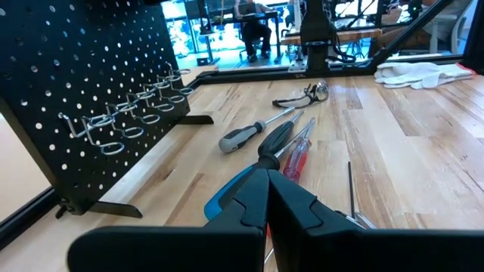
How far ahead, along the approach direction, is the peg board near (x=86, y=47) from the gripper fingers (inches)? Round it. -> 9 in
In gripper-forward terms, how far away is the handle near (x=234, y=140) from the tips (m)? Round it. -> 0.29 m
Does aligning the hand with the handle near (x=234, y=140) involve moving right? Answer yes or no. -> no
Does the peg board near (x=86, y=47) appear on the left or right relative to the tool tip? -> left
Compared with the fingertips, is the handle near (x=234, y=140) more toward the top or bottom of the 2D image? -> top
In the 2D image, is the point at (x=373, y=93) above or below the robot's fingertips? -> above
